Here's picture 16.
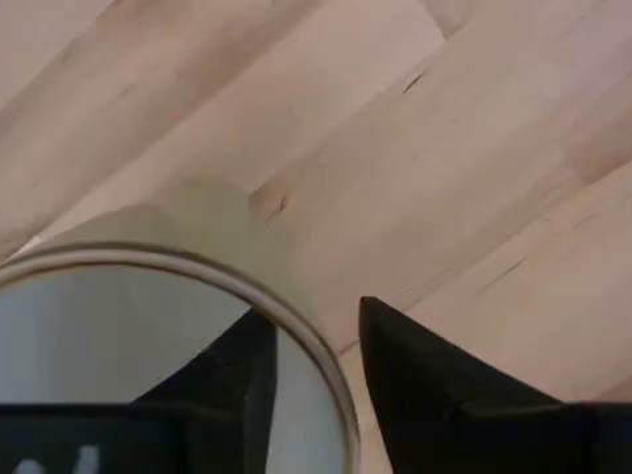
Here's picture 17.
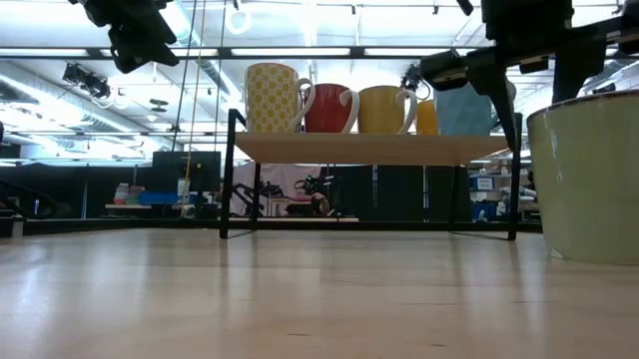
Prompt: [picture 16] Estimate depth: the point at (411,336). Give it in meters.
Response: ~0.083 meters

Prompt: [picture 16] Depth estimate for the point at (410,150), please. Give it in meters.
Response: ~0.192 meters

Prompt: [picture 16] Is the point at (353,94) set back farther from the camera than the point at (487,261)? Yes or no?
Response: no

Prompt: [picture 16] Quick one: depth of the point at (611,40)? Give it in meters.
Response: ~0.187 meters

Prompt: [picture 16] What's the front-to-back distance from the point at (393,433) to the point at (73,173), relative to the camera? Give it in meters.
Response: ~0.093 meters

